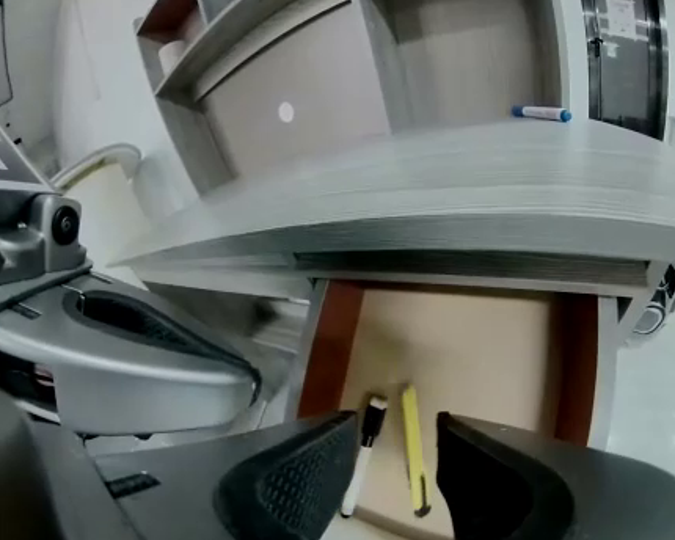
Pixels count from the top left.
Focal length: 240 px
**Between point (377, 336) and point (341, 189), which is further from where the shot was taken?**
point (377, 336)

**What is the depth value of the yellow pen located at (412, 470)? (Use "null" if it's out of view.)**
0.132 m

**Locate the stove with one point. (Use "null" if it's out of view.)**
null

